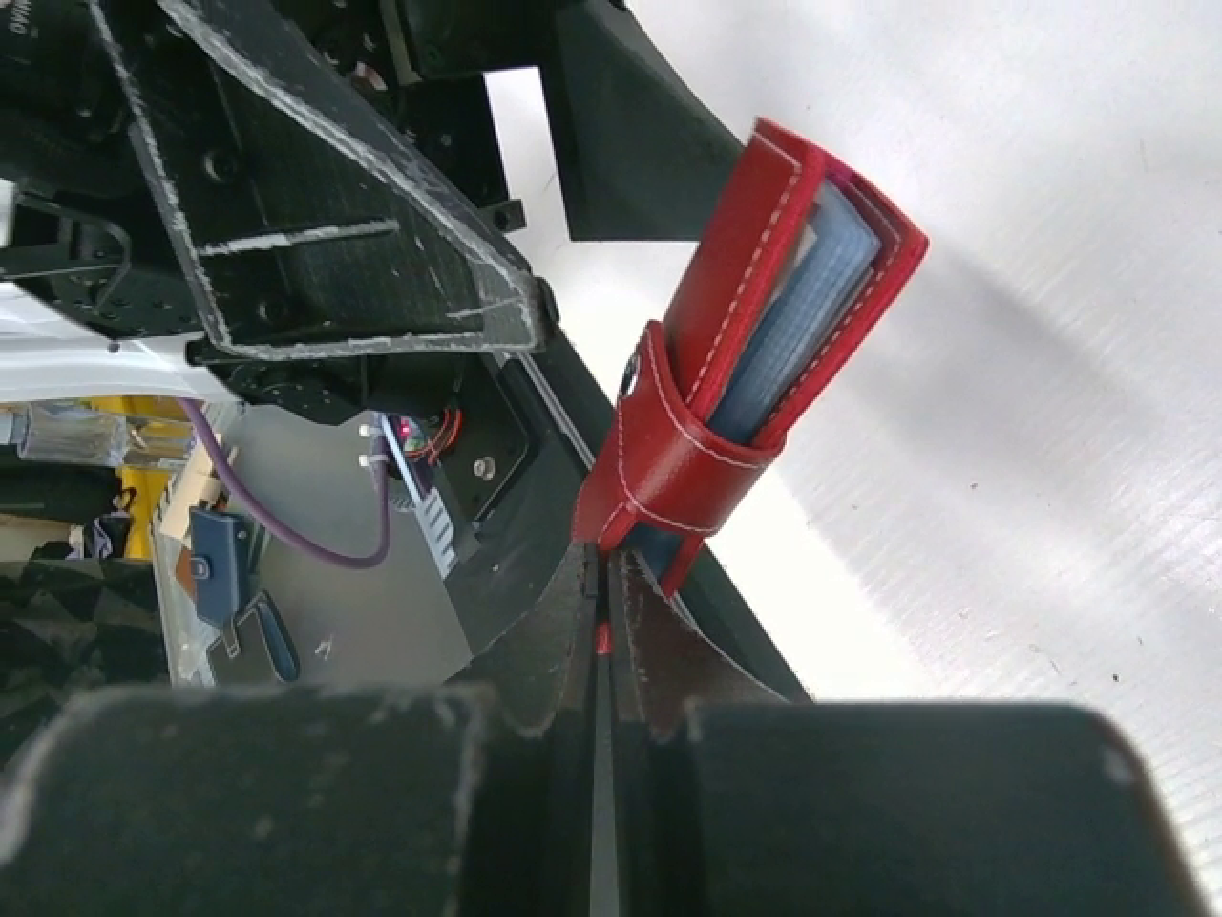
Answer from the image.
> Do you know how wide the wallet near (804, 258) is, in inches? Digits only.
1.2
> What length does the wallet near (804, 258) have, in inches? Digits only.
2.9
